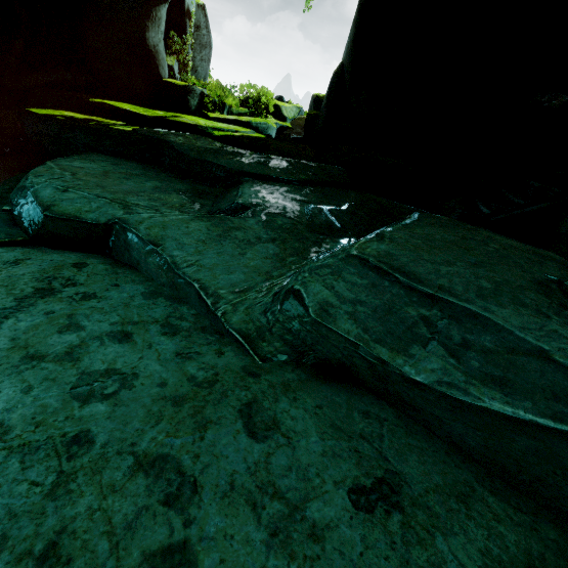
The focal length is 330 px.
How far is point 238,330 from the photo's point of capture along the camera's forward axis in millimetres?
1969

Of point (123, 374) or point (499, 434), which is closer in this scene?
point (499, 434)

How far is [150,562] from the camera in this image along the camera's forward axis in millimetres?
956

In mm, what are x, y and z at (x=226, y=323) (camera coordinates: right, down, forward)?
(-345, 246, 2007)

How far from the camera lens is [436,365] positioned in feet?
4.99

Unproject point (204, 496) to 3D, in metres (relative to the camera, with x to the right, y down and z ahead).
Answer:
(-0.28, 0.74, 1.14)

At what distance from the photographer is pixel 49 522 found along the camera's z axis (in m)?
1.02

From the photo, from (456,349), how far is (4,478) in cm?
187

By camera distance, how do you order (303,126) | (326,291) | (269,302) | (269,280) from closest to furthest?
(326,291)
(269,302)
(269,280)
(303,126)

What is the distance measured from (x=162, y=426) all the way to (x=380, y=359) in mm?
1047

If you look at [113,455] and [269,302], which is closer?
[113,455]

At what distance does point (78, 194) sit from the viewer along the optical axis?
3.50 metres

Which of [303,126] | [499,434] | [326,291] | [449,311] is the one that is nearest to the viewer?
[499,434]

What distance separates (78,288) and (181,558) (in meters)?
1.97

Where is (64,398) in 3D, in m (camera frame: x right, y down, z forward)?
(-0.95, 0.50, 1.44)

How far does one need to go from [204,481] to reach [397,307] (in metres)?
1.29

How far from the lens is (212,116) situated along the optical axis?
10.2 meters

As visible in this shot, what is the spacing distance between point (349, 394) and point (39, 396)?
142 cm

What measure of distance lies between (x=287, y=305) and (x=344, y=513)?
46.1 inches

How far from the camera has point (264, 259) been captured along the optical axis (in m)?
2.79

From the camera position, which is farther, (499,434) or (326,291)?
(326,291)

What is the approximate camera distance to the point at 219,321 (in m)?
2.05

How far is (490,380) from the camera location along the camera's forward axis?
1393 millimetres
